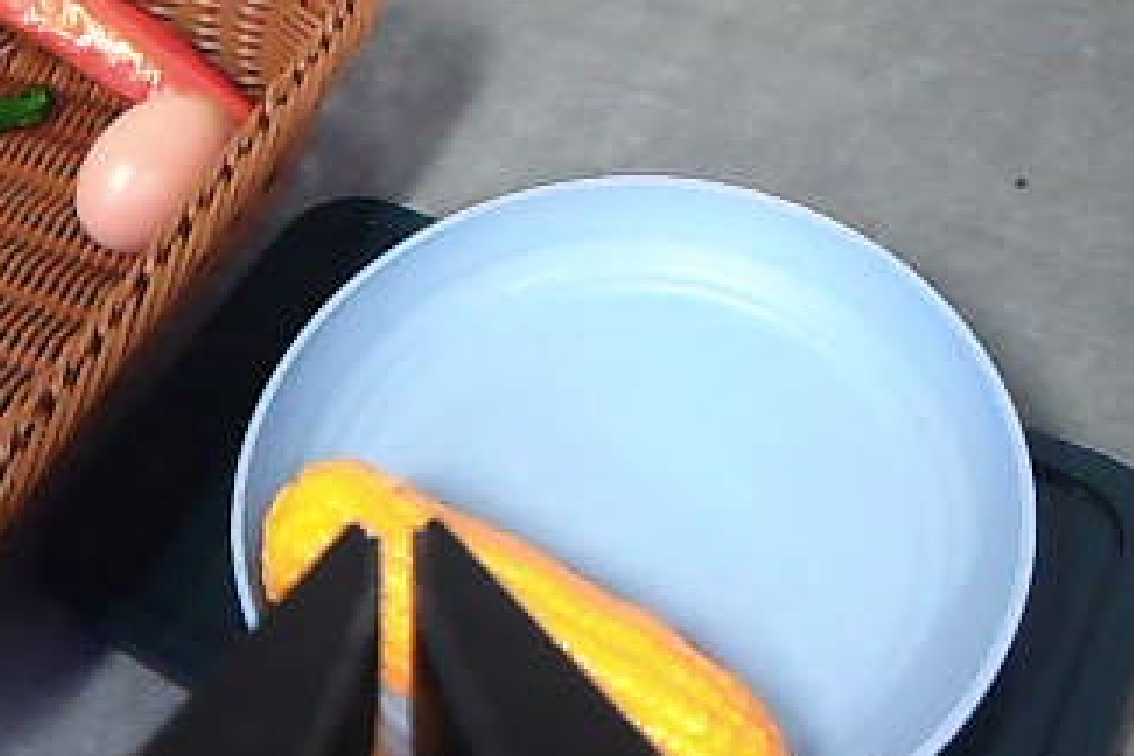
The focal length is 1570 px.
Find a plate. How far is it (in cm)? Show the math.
Position in the image: (666, 376)
Endpoints: (311, 322), (1016, 621)
Size in pixels = sqrt((1016 - 311)^2 + (621 - 322)^2) = 766 px
Real size: about 19.6 cm
Distance = focal length * real size / size in pixels = 1570 * 19.6 / 766 = 40.2 cm
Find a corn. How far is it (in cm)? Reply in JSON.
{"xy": [705, 719], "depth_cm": 34.4}
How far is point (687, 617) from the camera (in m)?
0.396
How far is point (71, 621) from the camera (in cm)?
43.0
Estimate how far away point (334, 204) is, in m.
0.513
